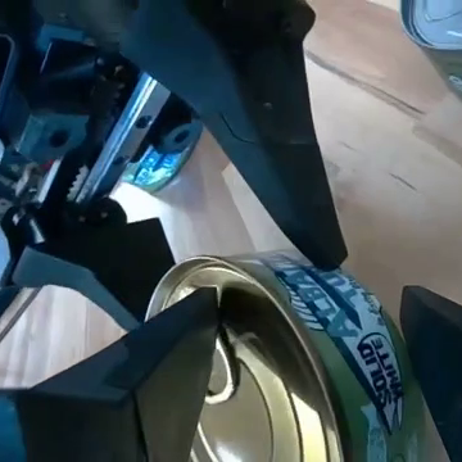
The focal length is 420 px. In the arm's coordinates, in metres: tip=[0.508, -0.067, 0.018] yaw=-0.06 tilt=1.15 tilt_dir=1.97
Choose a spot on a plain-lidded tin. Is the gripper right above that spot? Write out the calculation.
Plain-lidded tin: pixel (317, 399)
Going straight down, the gripper lands at: (314, 307)
Error right in the image: about 0.008 m
Error up in the image: about -0.027 m
Image right, in the arm's axes = (cos(yaw), sin(yaw)) = (cos(-0.06), sin(-0.06)) = (0.998, -0.060)
Image up, in the arm's axes = (-sin(yaw), cos(yaw)) = (0.060, 0.998)
Move = error right * image right + error up * image up = 0.008 * (0.998, -0.060) + (-0.027) * (0.060, 0.998) = (0.006, -0.027) m
Target = tip + move = (0.508, -0.067) + (0.006, -0.027) = (0.514, -0.094) m
Distance to move = sqrt(0.006^2 + (-0.027)^2) = 0.028 m
Lined up (within 0.02 m)? 0.028 >= 0.02, so no
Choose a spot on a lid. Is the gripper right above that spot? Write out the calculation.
Lid: pixel (457, 25)
Going straight down, the gripper lands at: (314, 307)
Error right in the image: about 0.056 m
Error up in the image: about 0.078 m
Image right, in the arm's axes = (cos(yaw), sin(yaw)) = (cos(-0.06), sin(-0.06)) = (0.998, -0.060)
Image up, in the arm's axes = (-sin(yaw), cos(yaw)) = (0.060, 0.998)
Move = error right * image right + error up * image up = 0.056 * (0.998, -0.060) + 0.078 * (0.060, 0.998) = (0.061, 0.074) m
Target = tip + move = (0.508, -0.067) + (0.061, 0.074) = (0.569, 0.007) m
Distance to move = sqrt(0.061^2 + 0.074^2) = 0.096 m
Lined up (within 0.02 m)? 0.096 >= 0.02, so no
